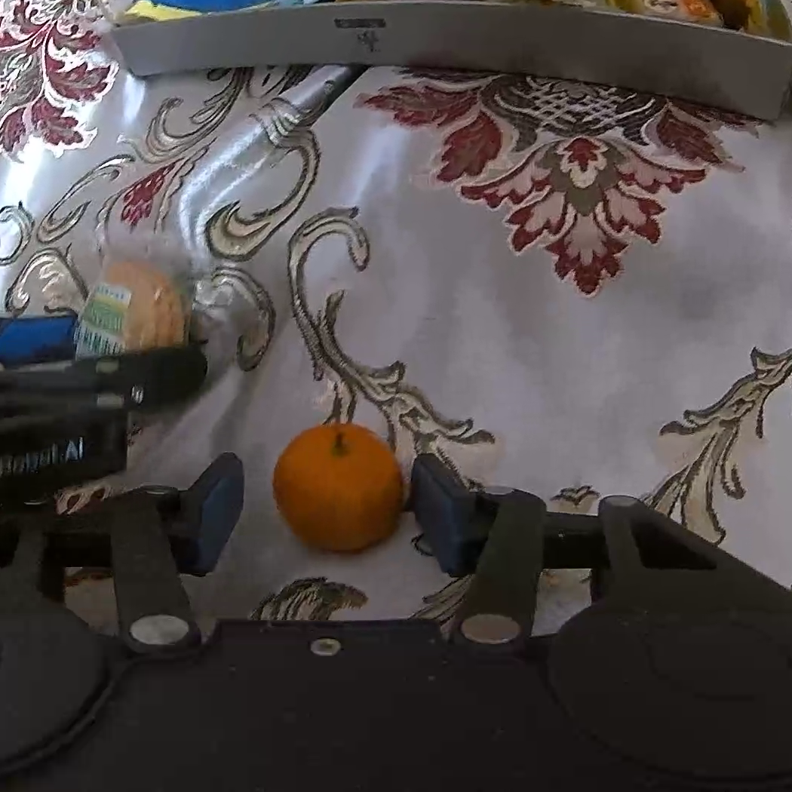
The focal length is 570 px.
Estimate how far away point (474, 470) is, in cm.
16.0
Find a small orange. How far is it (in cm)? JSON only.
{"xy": [339, 483], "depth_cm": 13.6}
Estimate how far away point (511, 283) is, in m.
0.185
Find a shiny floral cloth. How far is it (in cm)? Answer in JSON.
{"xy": [581, 293], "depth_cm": 17.5}
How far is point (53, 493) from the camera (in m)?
0.113
